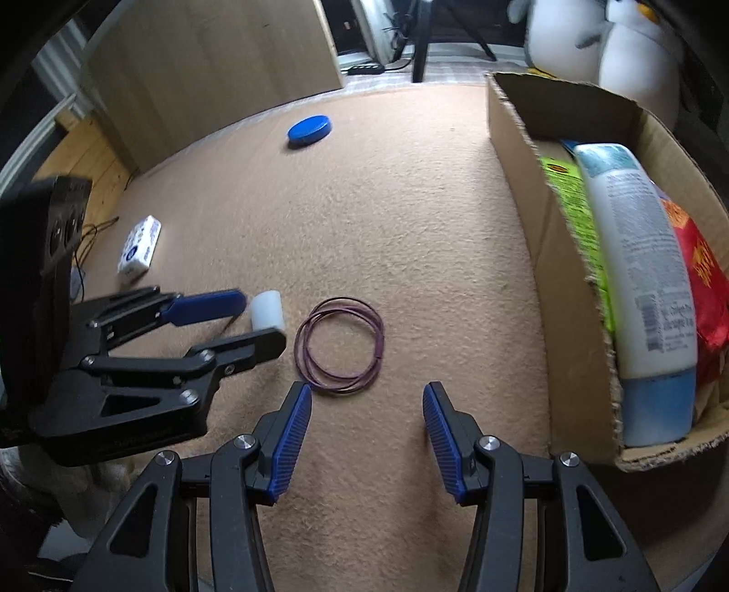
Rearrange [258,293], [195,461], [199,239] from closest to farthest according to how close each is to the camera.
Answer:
[195,461] < [258,293] < [199,239]

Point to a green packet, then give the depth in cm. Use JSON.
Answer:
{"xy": [576, 204], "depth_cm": 12.2}

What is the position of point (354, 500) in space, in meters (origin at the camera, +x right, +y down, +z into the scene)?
(-0.006, 0.092, 0.119)

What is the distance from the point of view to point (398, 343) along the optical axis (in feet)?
0.482

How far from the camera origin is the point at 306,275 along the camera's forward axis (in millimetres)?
181

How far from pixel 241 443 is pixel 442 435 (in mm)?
66

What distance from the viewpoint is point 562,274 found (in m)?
0.096

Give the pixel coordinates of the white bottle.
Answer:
[637,254]

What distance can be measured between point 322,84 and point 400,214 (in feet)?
1.058

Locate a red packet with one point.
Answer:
(703, 272)

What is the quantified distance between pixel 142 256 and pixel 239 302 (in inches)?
7.56

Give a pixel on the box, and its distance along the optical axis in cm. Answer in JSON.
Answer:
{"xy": [538, 236], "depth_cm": 12.2}

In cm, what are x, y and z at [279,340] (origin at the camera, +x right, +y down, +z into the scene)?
(-4.7, 1.3, 14.6)

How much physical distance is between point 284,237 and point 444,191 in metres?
0.123

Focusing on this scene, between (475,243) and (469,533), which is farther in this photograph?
(475,243)

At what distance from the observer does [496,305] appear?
0.140 meters

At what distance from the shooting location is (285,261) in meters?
0.191

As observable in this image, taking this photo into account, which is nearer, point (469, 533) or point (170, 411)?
point (170, 411)

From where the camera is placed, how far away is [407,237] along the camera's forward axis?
0.172 metres

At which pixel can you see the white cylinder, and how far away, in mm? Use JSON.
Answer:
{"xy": [267, 310], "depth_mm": 161}

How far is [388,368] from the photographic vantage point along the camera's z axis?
5.63 inches

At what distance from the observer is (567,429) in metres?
0.087
